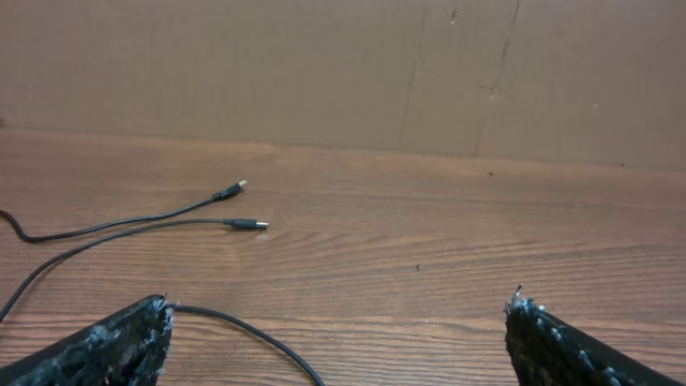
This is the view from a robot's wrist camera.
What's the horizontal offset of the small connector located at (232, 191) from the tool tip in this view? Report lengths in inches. 5.7 inches to the left to line up with the small connector located at (232, 191).
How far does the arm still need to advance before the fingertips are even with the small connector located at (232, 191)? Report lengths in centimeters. 33.7 centimeters forward.
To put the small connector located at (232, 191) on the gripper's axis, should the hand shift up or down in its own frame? In the gripper frame, the vertical direction toward the small connector located at (232, 191) is down.
